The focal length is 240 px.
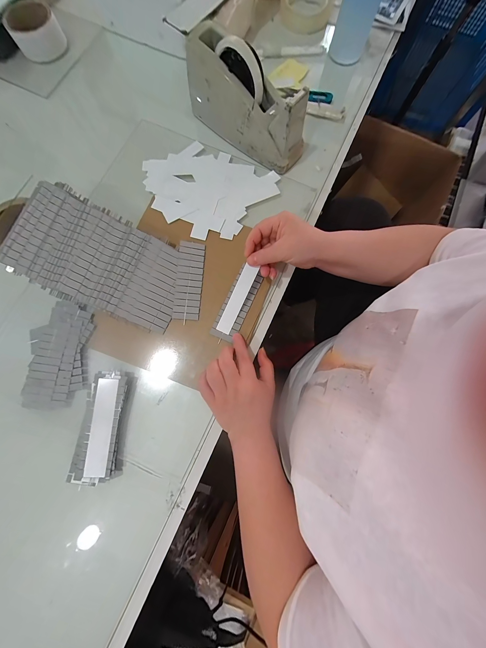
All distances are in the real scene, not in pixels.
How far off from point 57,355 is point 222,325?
0.241 meters

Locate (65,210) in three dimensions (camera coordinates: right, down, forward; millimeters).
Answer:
(-250, -160, 337)

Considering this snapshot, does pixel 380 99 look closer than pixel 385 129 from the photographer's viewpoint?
No

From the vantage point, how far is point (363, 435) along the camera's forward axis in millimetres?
224

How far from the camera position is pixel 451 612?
0.444ft

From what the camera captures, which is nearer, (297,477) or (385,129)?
(297,477)

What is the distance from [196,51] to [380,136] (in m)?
0.662

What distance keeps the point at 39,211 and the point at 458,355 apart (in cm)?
51.6

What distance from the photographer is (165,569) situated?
1.625 feet

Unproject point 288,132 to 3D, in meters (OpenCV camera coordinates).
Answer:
(0.070, -0.294, 0.366)

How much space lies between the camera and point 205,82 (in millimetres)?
379

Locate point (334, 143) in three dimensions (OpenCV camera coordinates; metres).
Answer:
(0.171, -0.335, 0.443)

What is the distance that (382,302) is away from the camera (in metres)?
0.306

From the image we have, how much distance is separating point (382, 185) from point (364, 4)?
54.2 centimetres

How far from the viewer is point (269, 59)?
475 mm

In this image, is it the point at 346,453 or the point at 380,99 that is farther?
the point at 380,99

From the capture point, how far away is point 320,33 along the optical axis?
19.94 inches

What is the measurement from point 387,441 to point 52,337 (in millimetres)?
437

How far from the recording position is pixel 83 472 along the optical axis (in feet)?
1.010

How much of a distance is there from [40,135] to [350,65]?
24.21 inches

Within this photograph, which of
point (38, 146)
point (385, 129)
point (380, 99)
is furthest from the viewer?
point (380, 99)

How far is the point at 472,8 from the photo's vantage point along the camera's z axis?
0.876m

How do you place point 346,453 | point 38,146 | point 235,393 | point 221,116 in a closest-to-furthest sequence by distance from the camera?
1. point 346,453
2. point 235,393
3. point 221,116
4. point 38,146
